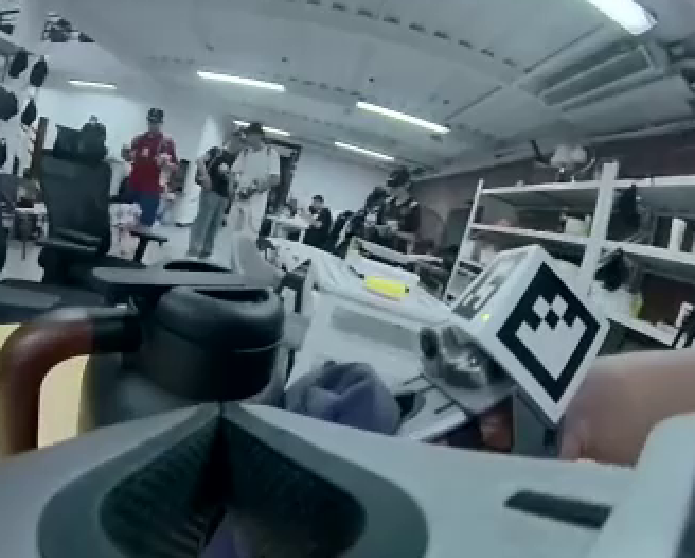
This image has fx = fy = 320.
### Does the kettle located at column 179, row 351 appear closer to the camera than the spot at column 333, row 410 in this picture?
Yes

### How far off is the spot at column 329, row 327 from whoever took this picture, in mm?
~1280 mm

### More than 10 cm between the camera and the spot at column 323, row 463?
No

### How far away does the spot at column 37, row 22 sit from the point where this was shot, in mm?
~1686 mm

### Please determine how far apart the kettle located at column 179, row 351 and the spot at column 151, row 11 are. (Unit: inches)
~180.6 in

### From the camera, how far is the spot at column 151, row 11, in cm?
~260.0 cm

